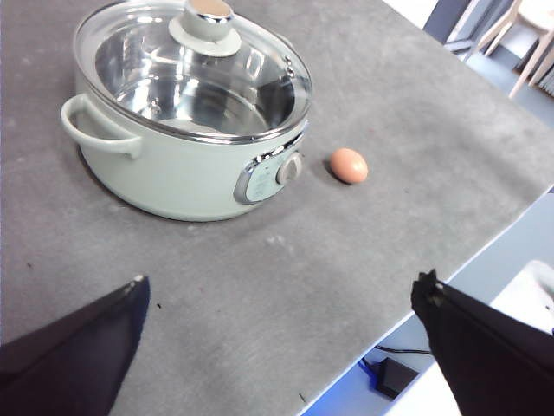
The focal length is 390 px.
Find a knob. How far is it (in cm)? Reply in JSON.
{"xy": [289, 171], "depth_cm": 42.3}
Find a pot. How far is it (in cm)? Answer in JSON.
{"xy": [185, 119], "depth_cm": 52.6}
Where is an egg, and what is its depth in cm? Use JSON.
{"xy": [349, 165], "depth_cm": 54.6}
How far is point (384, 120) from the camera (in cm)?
69.9
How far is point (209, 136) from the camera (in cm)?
33.9
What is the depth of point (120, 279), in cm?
38.3
